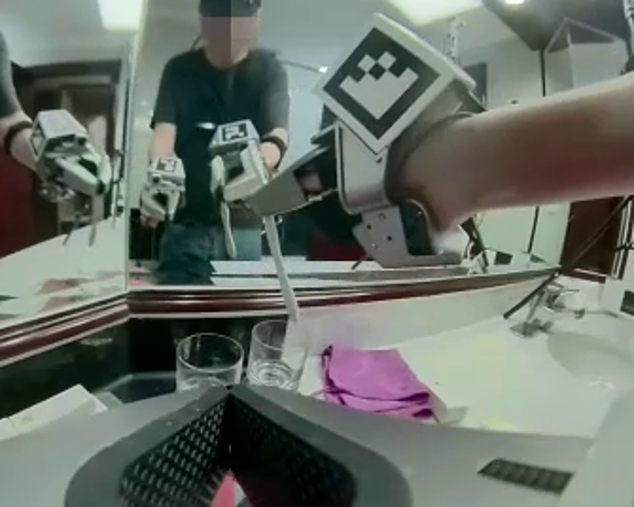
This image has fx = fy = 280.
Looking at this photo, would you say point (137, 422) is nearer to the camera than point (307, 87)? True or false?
true

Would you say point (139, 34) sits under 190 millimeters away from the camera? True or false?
false

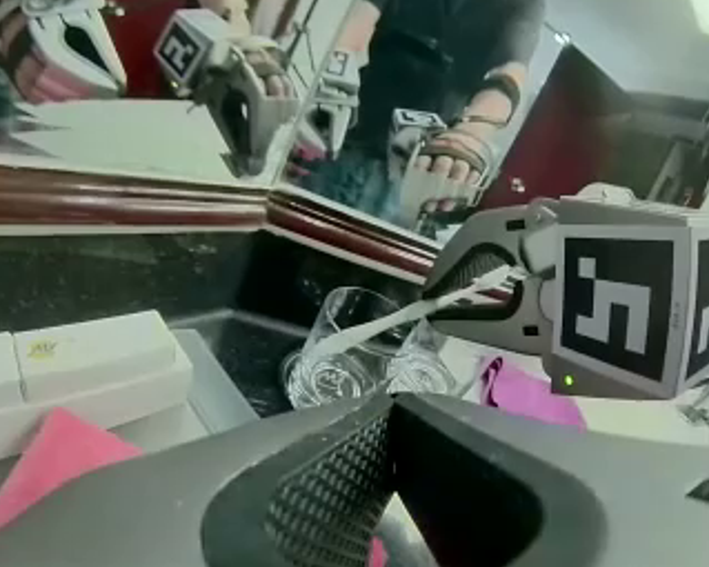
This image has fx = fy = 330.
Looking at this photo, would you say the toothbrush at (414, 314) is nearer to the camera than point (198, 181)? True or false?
false

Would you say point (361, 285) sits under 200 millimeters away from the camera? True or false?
false

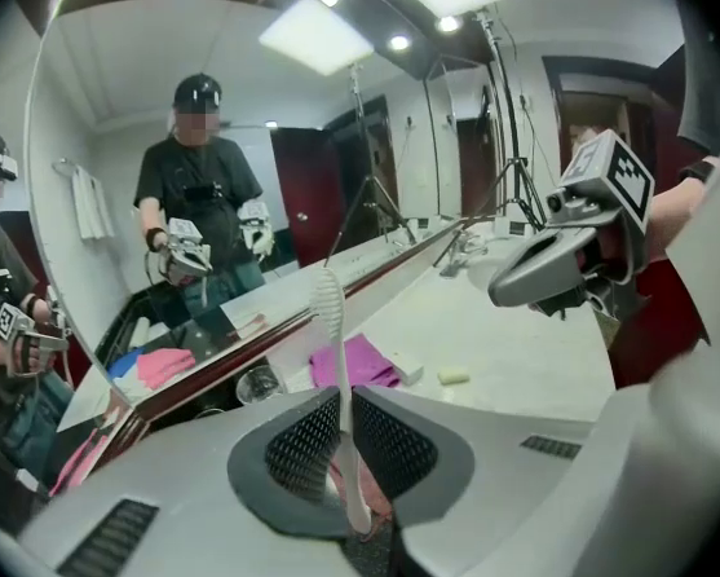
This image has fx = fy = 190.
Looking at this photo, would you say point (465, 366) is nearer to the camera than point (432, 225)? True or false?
true

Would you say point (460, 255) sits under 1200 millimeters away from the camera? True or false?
true

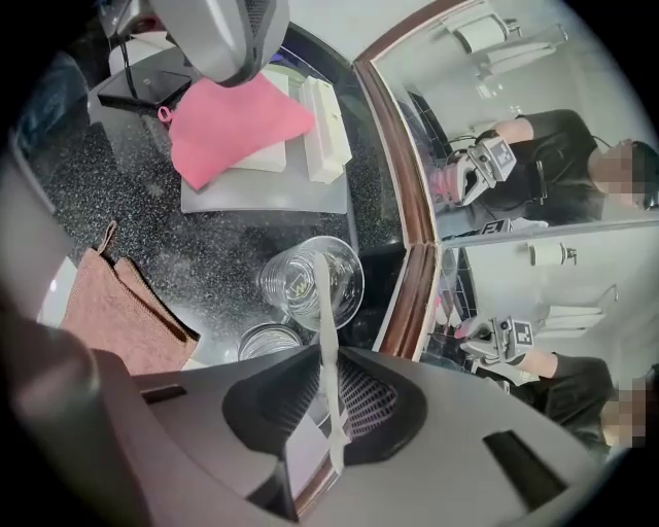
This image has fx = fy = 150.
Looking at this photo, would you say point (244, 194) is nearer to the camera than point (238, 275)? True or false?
true

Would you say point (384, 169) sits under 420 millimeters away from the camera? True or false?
true

